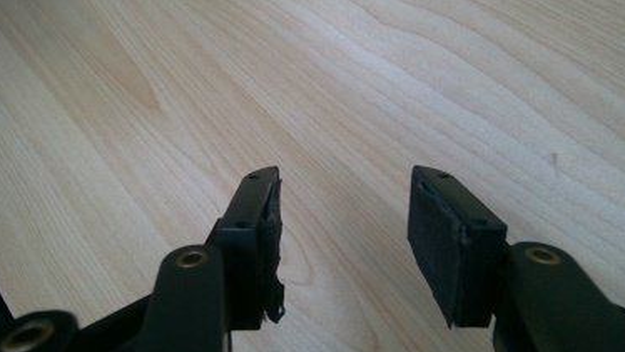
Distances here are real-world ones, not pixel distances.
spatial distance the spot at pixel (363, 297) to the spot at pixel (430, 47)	11 centimeters
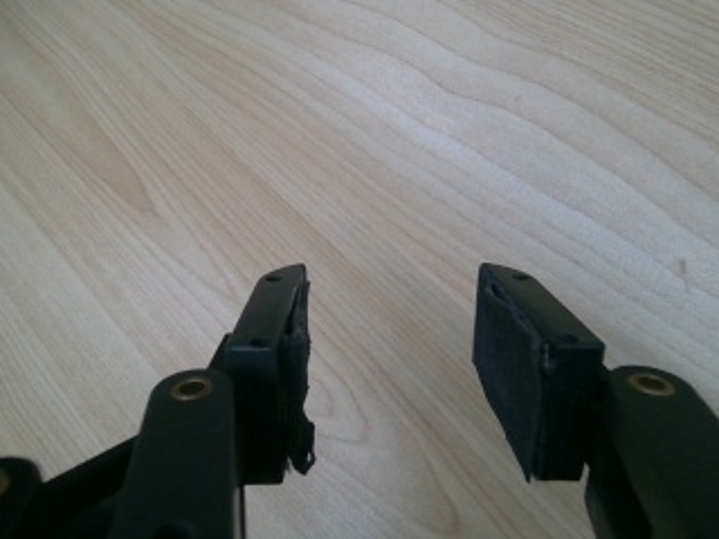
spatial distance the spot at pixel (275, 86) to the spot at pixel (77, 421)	15 centimeters
